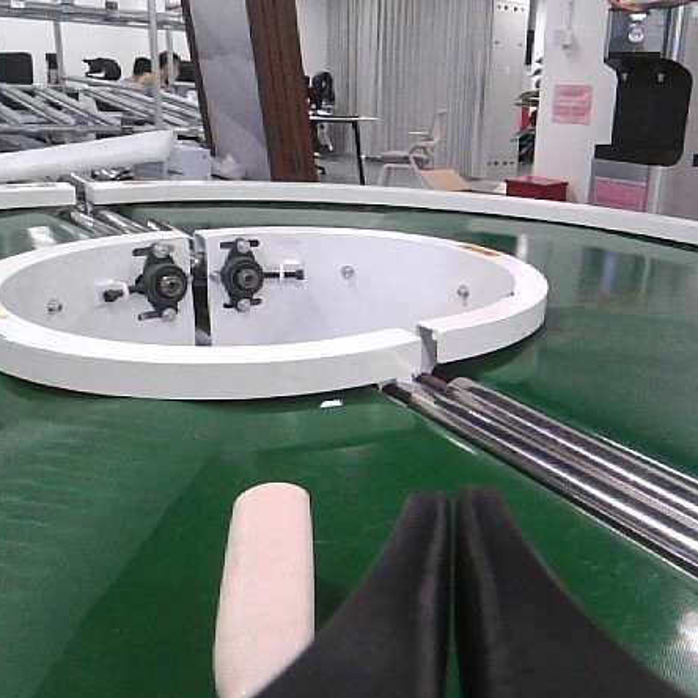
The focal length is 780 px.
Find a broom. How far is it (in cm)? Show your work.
Pixel: (266, 590)
Opposite edges: (219, 595), (315, 603)
Apparent size = √((315 - 219)² + (603 - 595)²) = 96 px
True size ≈ 4.2 cm
Depth = focal length × true size / apparent size = 780 × 4.2 / 96 = 34.1 cm
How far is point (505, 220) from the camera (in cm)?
159.0
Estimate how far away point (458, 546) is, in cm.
10.1
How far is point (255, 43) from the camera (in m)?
1.954
